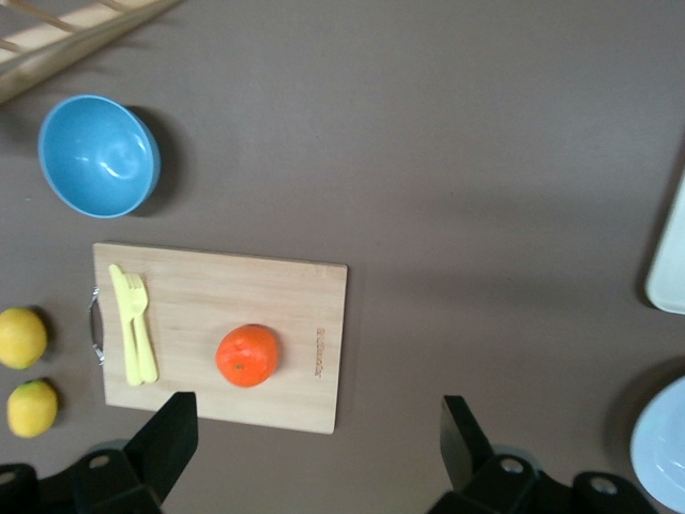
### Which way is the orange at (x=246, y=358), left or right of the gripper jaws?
Left.

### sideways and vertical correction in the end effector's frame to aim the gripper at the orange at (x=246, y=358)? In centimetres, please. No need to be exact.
11cm to the left, 8cm down.

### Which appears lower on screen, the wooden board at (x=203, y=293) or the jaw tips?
The jaw tips.

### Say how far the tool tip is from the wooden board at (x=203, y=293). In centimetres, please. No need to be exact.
Around 41cm.

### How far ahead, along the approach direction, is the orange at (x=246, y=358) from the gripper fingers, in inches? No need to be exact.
Around 13in.

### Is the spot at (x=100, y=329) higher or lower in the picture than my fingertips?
Higher.

